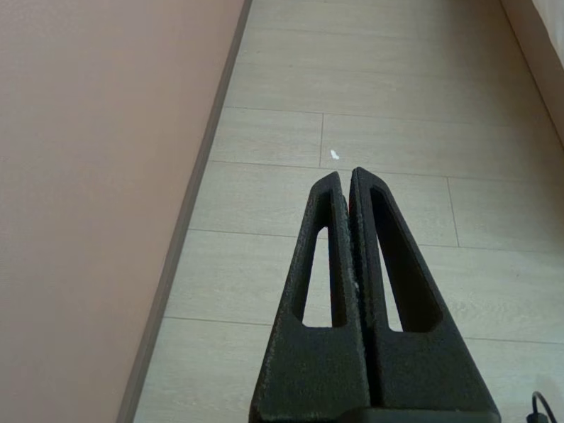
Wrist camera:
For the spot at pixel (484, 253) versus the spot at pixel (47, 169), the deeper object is the spot at pixel (484, 253).
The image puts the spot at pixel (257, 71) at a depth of 128 cm.
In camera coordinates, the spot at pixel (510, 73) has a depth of 127 cm.
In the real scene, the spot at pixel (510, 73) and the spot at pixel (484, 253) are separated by 65 cm, point to point.
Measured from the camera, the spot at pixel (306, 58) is 132 cm away.
